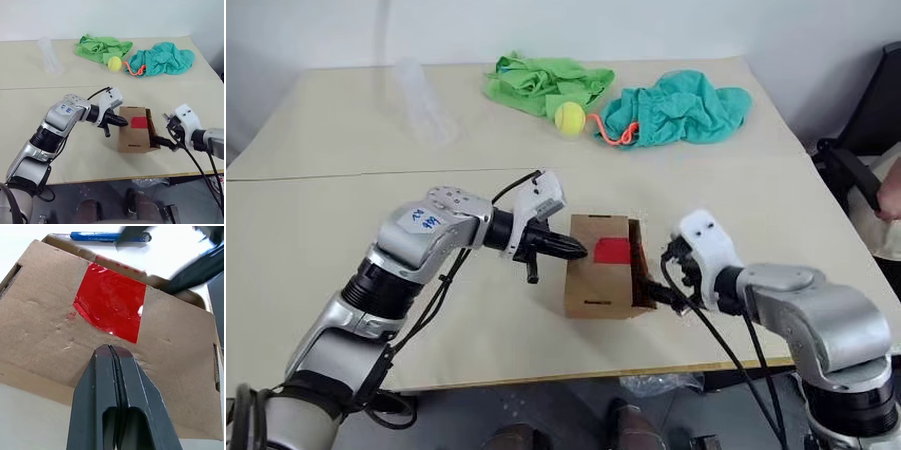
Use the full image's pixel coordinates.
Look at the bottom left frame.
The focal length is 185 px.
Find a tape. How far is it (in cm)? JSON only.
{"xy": [110, 303], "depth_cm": 11.9}
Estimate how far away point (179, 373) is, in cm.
10.9
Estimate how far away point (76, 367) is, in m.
0.097
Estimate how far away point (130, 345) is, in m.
0.110
